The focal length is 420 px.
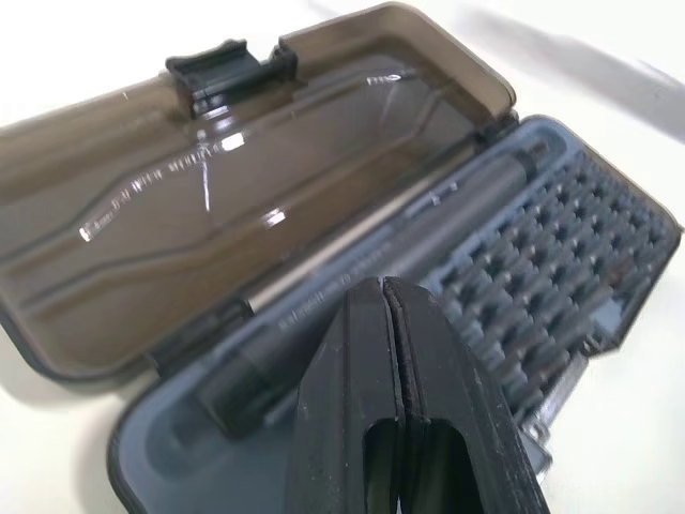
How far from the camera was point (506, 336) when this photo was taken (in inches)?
4.71

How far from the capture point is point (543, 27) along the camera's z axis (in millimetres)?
267

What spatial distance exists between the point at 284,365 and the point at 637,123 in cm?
24.8

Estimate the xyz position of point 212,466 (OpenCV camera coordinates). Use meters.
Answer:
(-0.028, 0.046, 0.092)

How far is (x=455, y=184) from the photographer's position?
14.2cm

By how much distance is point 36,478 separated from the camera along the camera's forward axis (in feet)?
0.316

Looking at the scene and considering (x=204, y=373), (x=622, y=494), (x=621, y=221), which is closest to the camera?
(x=204, y=373)

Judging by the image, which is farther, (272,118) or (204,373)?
(272,118)

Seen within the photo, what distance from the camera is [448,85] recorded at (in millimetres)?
197

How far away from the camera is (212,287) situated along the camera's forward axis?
128 millimetres

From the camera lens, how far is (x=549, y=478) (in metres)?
0.122

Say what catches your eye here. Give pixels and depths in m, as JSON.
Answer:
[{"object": "driver handle", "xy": [428, 233], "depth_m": 0.129}]

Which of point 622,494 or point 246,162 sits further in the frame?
point 246,162

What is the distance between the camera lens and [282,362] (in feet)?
0.327

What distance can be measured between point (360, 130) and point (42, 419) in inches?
5.70

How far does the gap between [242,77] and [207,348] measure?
11.0 centimetres

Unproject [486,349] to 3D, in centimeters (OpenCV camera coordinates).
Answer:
(4.0, 2.5, 11.6)
